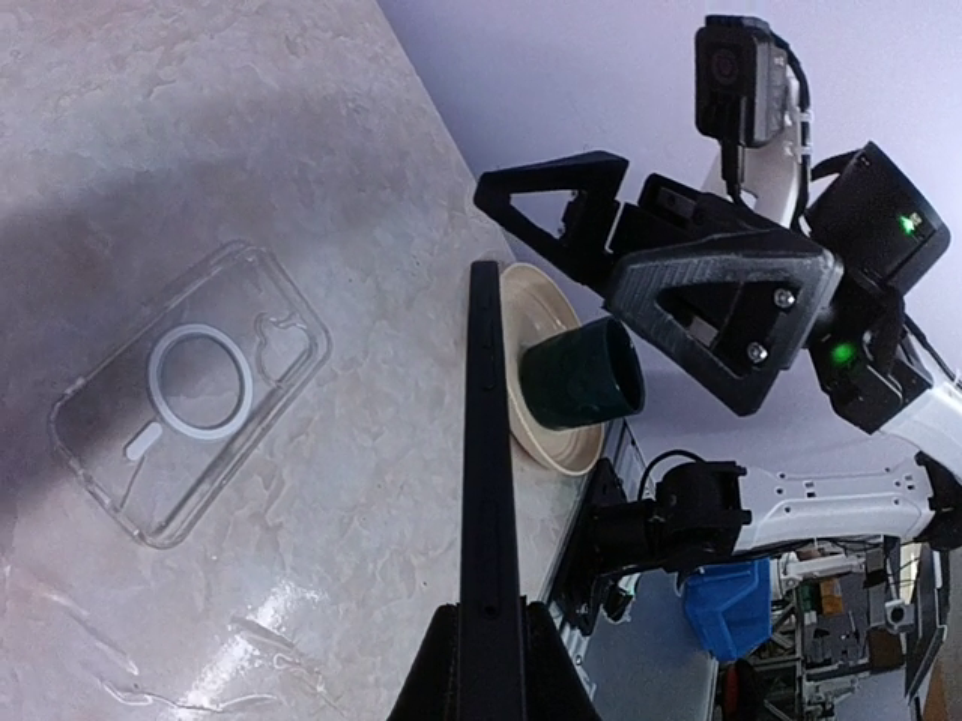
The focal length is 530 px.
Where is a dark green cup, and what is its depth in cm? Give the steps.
Location: (579, 379)
Opposite edges: (565, 332), (595, 422)
Size in pixels = √((595 − 565)² + (422 − 332)²) = 95 px
Actual size ≈ 8.0 cm
Distance from the camera = focal length × actual size / size in pixels = 530 × 8.0 / 95 = 44.6 cm
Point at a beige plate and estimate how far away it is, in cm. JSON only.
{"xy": [535, 308], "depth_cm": 51.6}
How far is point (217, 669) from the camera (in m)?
0.180
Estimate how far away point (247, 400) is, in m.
0.239
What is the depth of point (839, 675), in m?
2.429
